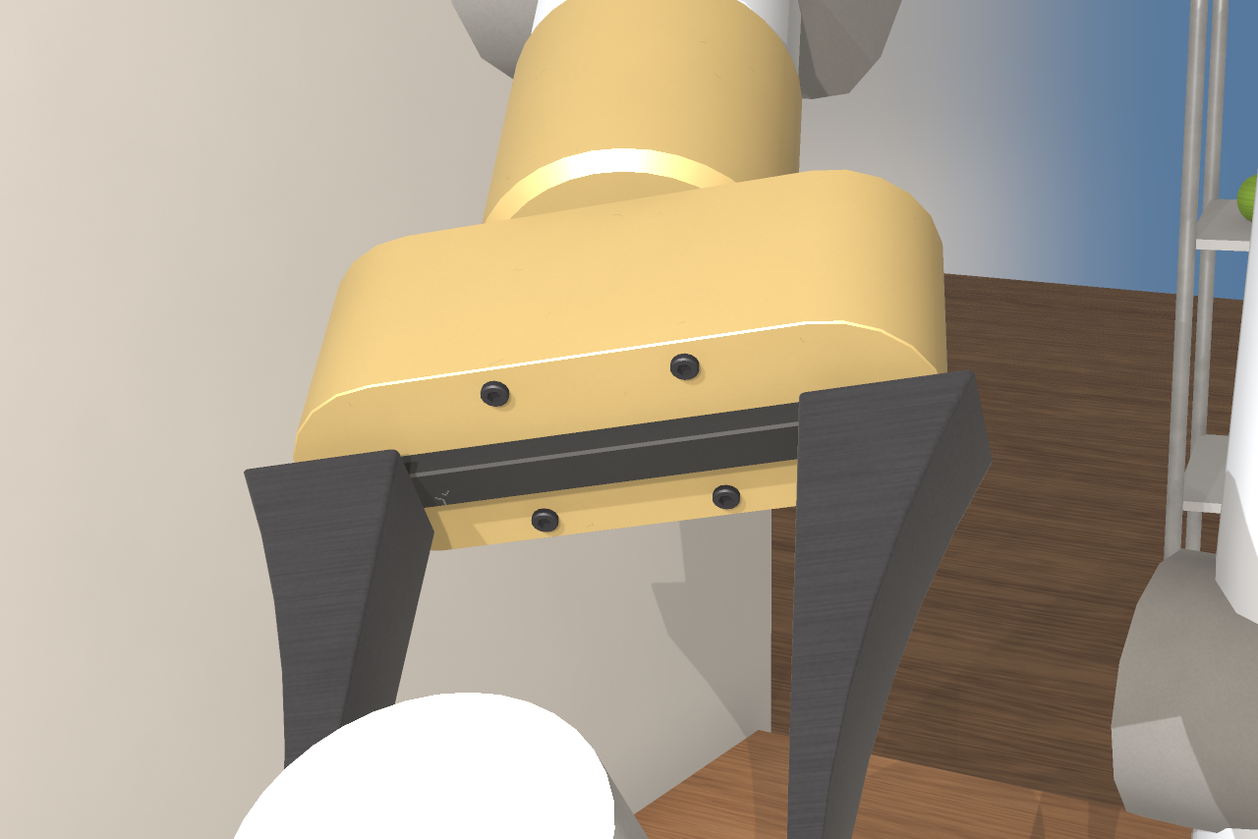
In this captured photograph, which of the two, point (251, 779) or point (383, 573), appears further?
point (251, 779)

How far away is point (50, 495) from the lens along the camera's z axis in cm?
60.5

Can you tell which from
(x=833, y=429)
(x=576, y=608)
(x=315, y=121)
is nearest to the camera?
(x=833, y=429)

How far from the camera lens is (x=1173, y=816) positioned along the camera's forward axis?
59.4 centimetres

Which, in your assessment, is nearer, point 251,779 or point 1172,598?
point 1172,598

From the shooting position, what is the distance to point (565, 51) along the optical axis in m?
0.431

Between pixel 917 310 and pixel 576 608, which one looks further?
pixel 576 608

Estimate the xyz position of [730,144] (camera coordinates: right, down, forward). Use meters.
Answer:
(0.019, -0.051, 0.409)

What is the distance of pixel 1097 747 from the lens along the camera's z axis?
258.7 centimetres

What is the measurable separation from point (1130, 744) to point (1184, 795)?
0.063ft

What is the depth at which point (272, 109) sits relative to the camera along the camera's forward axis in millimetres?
664

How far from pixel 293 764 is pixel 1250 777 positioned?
1.175 feet

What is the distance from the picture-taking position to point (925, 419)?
354 mm

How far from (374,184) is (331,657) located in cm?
38.0

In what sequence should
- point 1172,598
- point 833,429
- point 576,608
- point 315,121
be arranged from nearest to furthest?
point 833,429 → point 1172,598 → point 315,121 → point 576,608

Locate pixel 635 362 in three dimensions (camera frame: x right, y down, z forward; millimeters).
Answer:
(1, -10, 372)

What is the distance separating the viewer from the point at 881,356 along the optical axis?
36.7 cm

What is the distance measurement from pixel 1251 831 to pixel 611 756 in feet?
1.146

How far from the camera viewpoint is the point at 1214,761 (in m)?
0.572

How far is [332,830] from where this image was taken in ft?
0.878

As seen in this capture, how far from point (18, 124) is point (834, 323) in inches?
11.79

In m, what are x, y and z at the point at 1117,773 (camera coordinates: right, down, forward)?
(0.132, 0.096, 0.591)

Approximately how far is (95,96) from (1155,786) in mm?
345
